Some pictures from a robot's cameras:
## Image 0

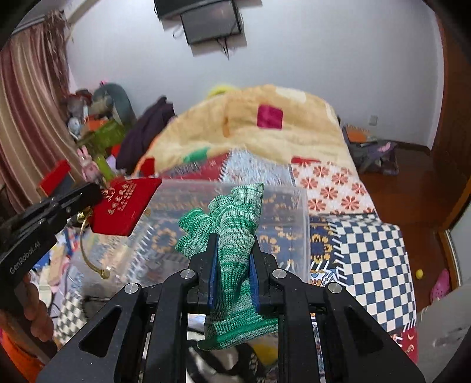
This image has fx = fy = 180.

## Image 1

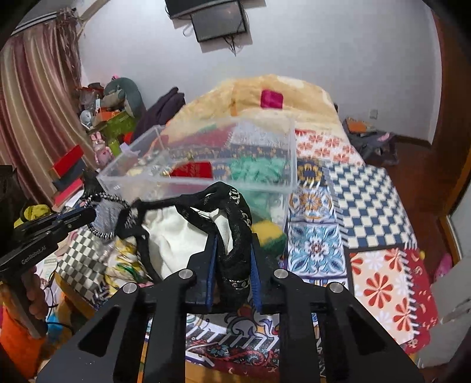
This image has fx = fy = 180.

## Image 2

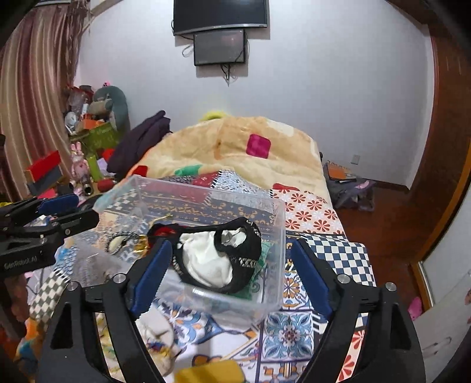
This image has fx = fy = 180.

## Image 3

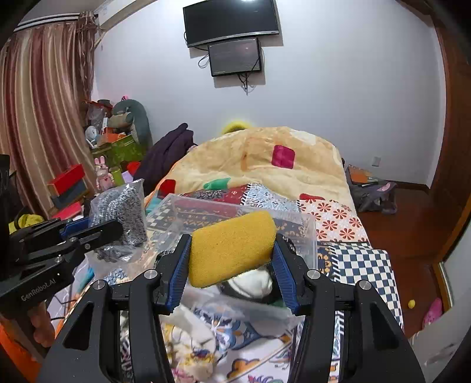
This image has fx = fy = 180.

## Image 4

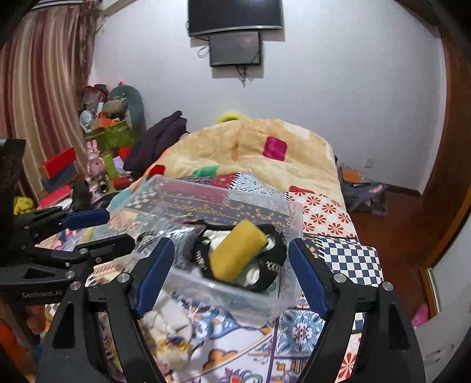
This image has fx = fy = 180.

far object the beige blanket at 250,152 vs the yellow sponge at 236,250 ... beige blanket
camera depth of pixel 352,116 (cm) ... 112.6
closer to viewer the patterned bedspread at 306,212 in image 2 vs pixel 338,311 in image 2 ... pixel 338,311 in image 2
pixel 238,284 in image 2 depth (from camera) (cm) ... 16.5
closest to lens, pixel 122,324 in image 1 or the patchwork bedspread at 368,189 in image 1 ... pixel 122,324 in image 1
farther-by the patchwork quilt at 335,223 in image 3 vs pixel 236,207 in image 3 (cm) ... 11.1
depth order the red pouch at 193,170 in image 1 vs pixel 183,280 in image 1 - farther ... red pouch at 193,170 in image 1
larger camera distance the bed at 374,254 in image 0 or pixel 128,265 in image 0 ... pixel 128,265 in image 0
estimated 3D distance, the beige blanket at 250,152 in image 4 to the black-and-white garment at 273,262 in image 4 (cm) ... 52.4
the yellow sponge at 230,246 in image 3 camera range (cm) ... 10.5
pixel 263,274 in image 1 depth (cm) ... 7.9
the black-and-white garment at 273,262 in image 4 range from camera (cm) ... 18.1
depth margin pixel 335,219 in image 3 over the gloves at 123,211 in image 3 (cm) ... 27.4
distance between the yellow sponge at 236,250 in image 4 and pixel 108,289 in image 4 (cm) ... 12.6
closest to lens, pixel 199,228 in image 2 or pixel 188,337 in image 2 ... pixel 188,337 in image 2
